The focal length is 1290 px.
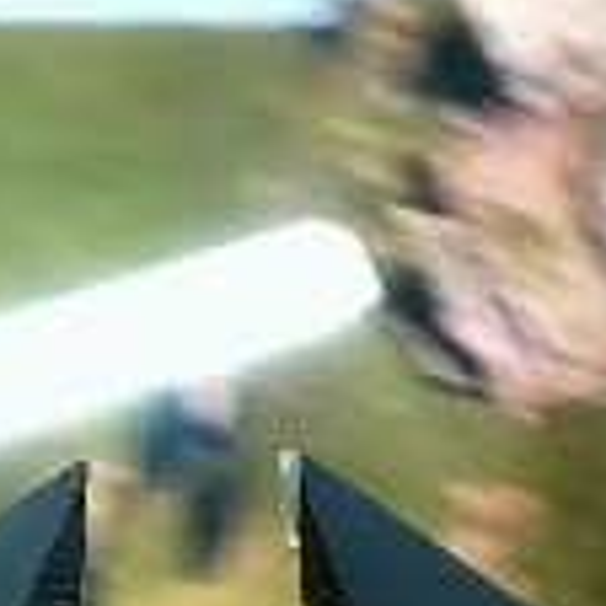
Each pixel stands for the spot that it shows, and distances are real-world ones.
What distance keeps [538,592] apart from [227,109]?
223mm

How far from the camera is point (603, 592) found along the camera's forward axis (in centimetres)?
51.8

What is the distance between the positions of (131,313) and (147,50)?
10.6 cm

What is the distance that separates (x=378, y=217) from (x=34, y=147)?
0.139 meters

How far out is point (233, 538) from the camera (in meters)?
0.464

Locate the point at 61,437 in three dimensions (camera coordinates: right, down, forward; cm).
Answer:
(-8.4, 4.7, 44.5)

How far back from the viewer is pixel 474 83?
1.832ft

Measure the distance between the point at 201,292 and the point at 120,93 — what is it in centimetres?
8.2

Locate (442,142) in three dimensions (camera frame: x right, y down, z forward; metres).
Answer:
(0.057, -0.067, 0.542)

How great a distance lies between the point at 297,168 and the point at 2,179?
0.389 ft

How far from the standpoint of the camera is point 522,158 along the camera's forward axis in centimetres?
55.3

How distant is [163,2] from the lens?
0.509 metres

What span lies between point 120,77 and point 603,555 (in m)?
0.266

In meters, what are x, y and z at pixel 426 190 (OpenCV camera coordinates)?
(0.050, -0.046, 0.531)

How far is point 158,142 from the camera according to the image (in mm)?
489

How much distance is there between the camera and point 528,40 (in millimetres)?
576

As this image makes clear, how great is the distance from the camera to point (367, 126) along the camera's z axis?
53.0 cm

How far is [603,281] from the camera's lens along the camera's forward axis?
55.6 centimetres
